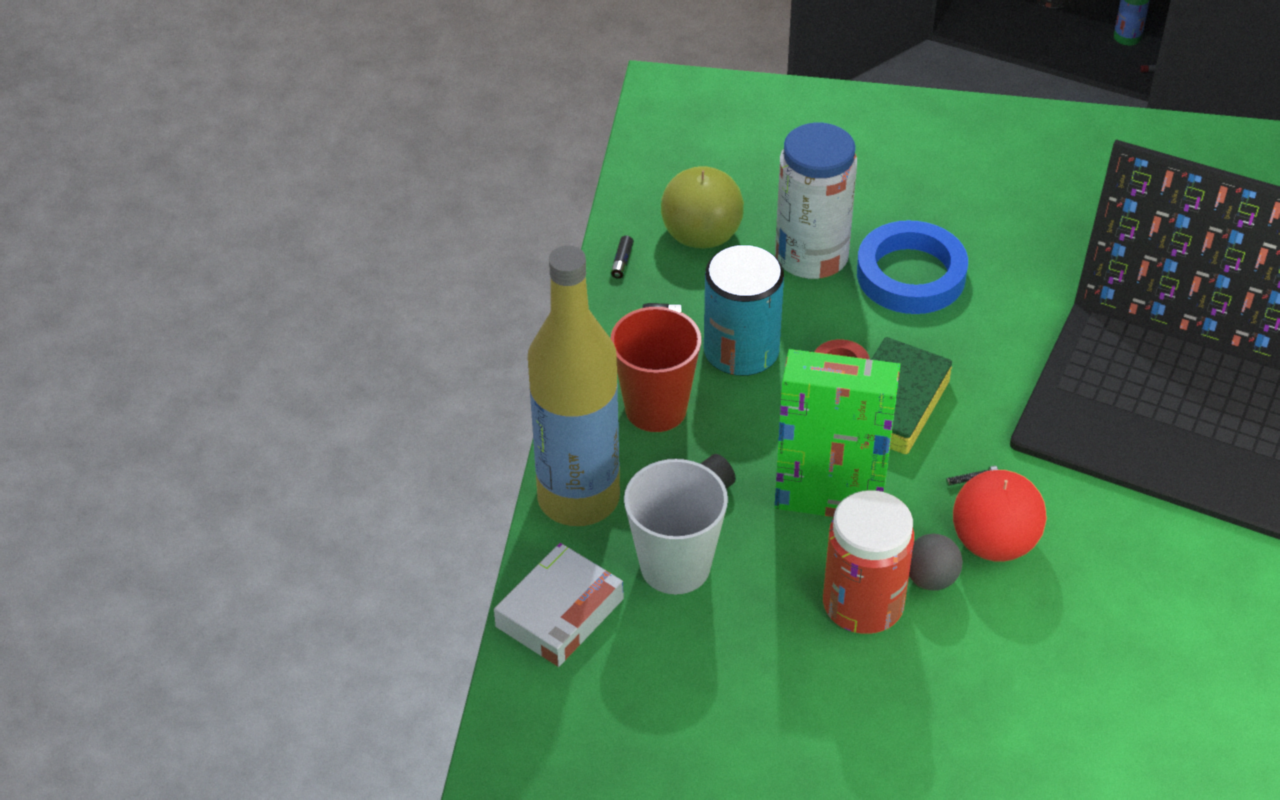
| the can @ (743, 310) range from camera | 6.3 ft |
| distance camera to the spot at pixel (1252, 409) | 6.4 ft |
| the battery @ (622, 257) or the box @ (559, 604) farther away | The battery |
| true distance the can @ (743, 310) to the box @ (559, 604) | 1.1 ft |
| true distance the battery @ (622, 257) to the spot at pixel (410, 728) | 2.7 ft |
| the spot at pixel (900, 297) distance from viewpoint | 6.7 ft |
